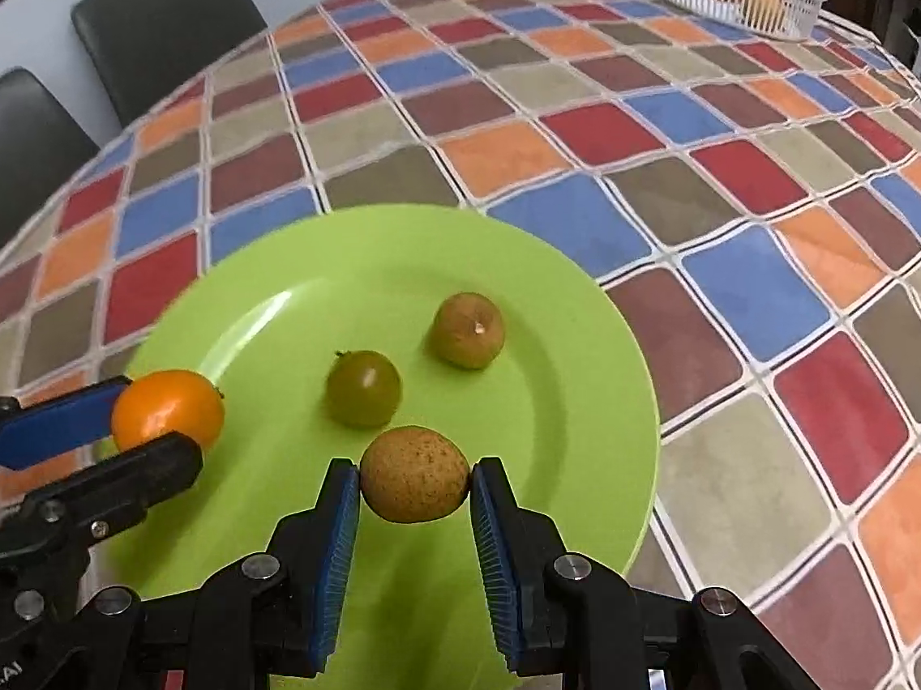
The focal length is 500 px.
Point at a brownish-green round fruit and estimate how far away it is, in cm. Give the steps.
Pixel: (469, 331)
Opposite edges: (455, 367), (482, 296)
Apparent size = sqrt((482 - 455)**2 + (367 - 296)**2) = 76 px
Actual size ~ 2.9 cm
Depth = focal length * actual size / apparent size = 500 * 2.9 / 76 = 19.1 cm
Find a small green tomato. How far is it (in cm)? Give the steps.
Pixel: (363, 388)
Opposite edges: (359, 429), (367, 350)
Apparent size = sqrt((367 - 359)**2 + (429 - 350)**2) = 79 px
Actual size ~ 2.9 cm
Depth = focal length * actual size / apparent size = 500 * 2.9 / 79 = 18.4 cm
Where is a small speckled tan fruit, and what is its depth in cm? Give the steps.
Pixel: (416, 473)
Opposite edges: (415, 425), (415, 523)
Apparent size = 523 - 425 = 98 px
Actual size ~ 2.5 cm
Depth = focal length * actual size / apparent size = 500 * 2.5 / 98 = 12.8 cm
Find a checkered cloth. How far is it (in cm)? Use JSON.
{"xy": [651, 121], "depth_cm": 30.0}
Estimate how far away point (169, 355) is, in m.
0.210
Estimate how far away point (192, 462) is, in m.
0.130
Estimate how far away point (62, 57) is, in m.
0.651
